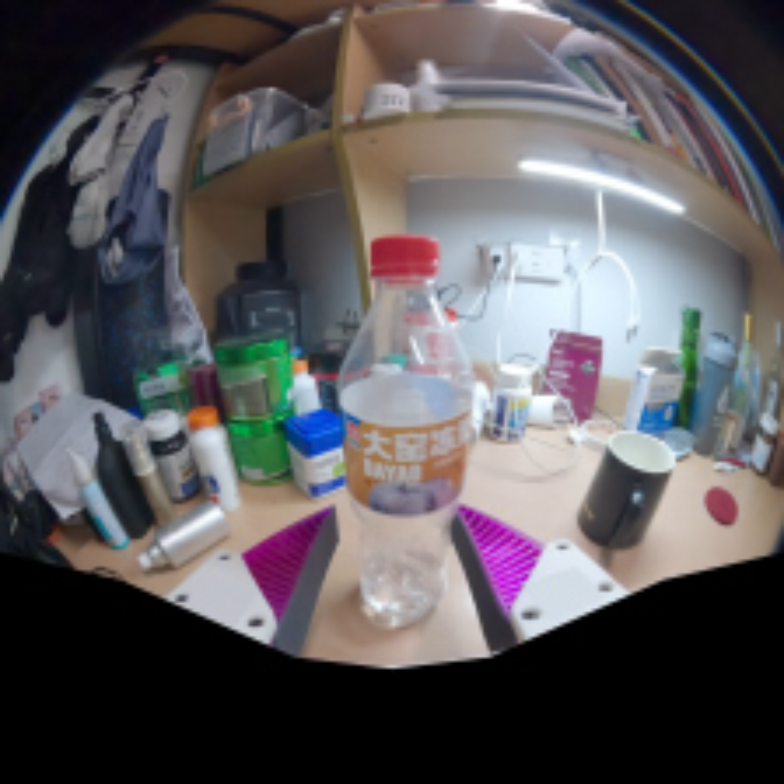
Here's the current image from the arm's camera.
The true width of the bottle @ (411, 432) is 2 inches.
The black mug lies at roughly 8 inches from the camera.
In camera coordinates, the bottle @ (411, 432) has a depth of 4 inches.
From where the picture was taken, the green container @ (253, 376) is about 12 inches away.
